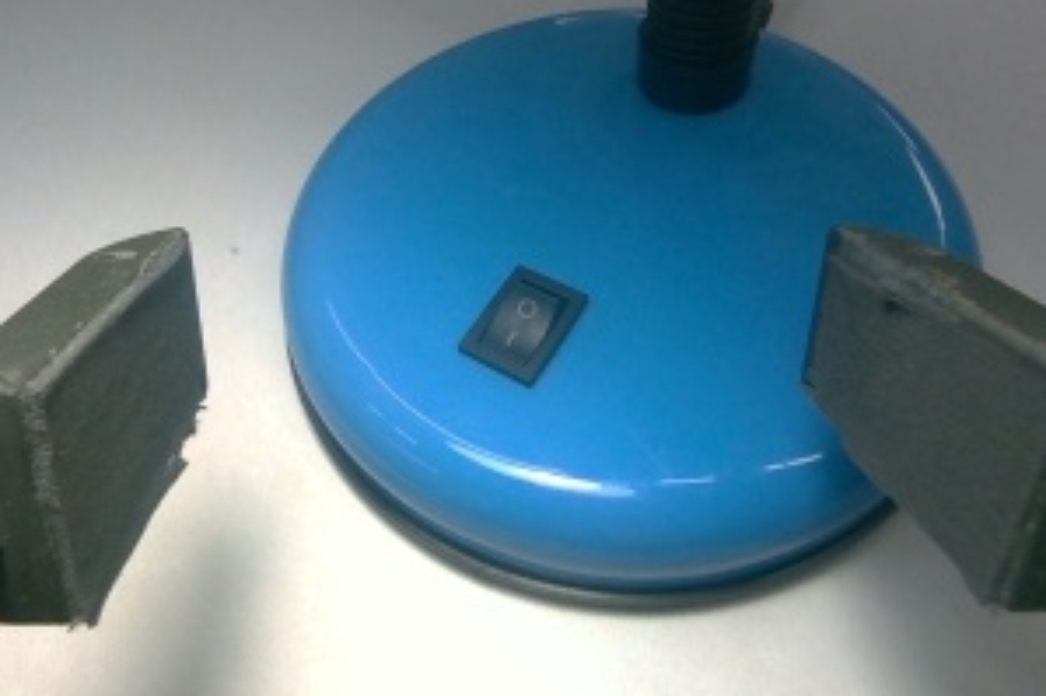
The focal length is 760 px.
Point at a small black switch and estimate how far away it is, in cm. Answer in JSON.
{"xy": [526, 320], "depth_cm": 13.6}
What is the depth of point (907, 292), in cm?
8.1
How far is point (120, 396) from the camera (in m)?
0.077
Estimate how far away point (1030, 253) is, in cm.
16.0
